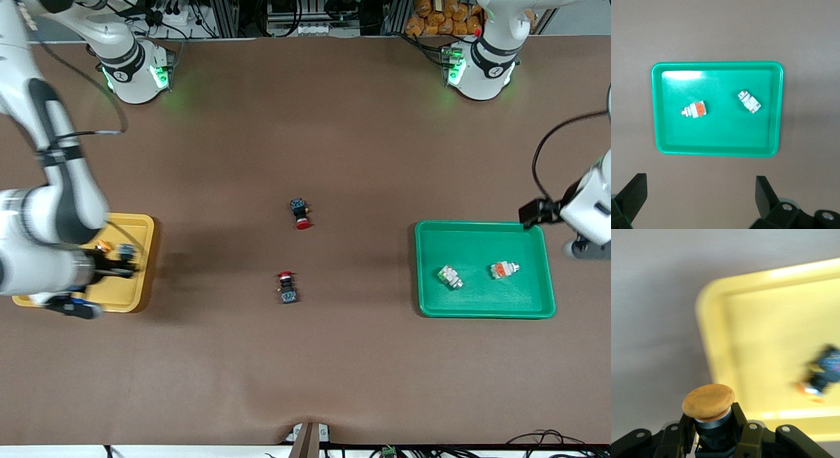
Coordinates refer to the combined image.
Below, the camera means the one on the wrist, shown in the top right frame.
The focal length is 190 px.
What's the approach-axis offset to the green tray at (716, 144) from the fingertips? 36.1 cm
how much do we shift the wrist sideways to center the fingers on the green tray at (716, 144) 2.0 cm right
